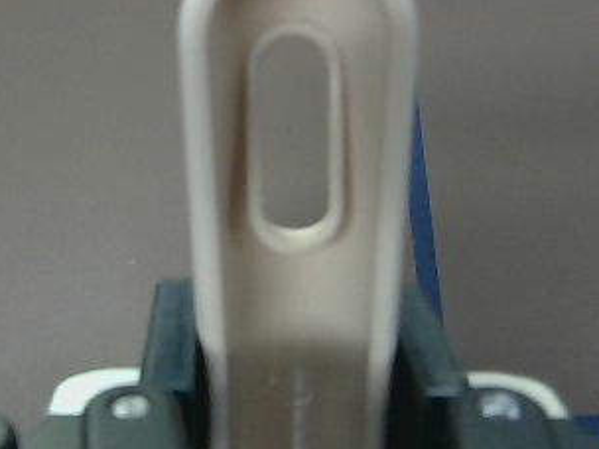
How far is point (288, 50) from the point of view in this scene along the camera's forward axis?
16.25 inches

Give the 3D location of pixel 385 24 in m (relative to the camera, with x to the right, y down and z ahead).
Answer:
(0.011, -0.027, 0.120)

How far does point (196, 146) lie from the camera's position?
12.8 centimetres

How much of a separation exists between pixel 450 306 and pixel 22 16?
0.760 feet

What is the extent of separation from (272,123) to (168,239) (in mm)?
70

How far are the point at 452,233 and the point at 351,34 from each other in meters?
0.29

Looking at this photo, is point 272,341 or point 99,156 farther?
point 99,156

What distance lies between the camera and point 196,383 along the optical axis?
12.8cm

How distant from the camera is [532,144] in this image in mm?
416

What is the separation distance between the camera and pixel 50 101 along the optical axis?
1.318 feet

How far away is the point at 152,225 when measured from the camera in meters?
0.41

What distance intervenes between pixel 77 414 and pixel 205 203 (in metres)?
0.03

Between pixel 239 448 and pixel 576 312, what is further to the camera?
pixel 576 312

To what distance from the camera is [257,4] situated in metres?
0.12

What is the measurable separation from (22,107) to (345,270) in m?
0.30

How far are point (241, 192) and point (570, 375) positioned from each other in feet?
1.01

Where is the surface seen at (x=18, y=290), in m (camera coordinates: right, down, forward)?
(-0.125, 0.030, 0.401)

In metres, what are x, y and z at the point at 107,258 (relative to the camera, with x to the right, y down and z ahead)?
(-0.085, 0.015, 0.403)

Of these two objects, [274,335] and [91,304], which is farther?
[91,304]

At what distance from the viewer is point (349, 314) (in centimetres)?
14.0

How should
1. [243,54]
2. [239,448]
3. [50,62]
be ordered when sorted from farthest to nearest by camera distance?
[50,62]
[239,448]
[243,54]

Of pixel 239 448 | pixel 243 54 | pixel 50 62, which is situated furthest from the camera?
pixel 50 62

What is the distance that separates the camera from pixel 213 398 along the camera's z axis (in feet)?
0.46
